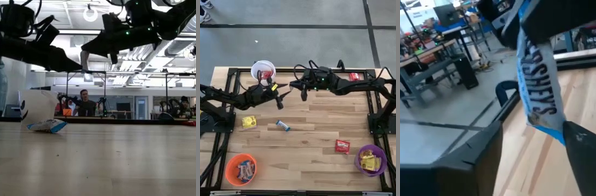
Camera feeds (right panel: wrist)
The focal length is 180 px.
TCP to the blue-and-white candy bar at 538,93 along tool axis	0.7 cm.
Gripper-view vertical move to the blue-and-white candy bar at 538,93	Up.
